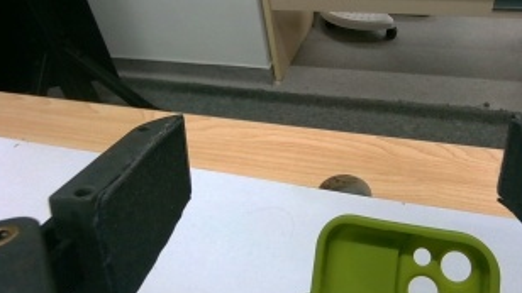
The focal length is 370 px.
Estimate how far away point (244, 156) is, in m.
0.39
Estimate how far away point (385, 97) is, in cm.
148.4
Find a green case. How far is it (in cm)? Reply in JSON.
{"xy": [382, 256], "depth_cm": 16.4}
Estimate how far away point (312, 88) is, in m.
1.57
